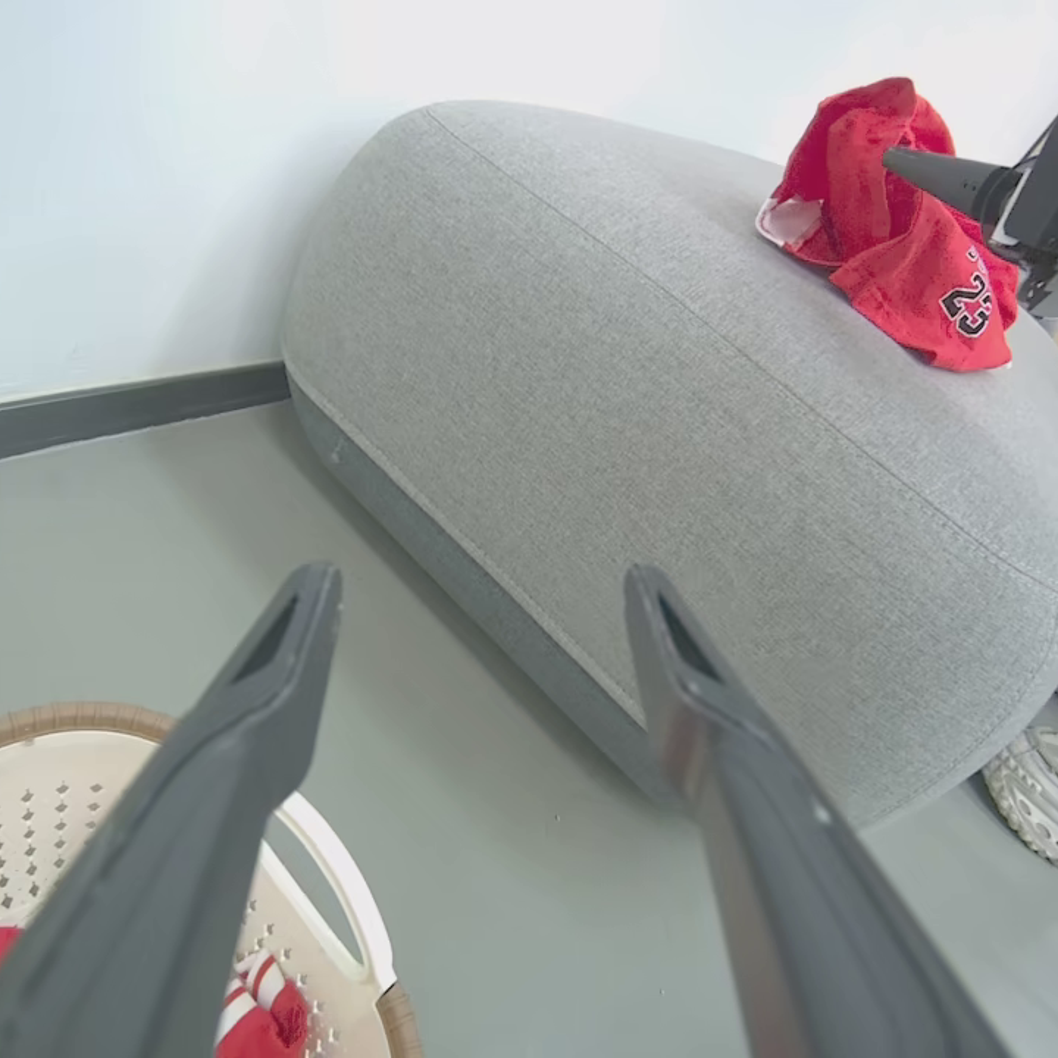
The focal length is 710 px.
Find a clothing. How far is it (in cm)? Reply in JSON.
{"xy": [847, 215], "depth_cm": 41.5}
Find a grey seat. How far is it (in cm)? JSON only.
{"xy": [606, 394], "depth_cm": 40.9}
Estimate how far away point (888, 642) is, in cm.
36.8
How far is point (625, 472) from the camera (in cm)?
41.5
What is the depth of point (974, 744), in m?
0.380
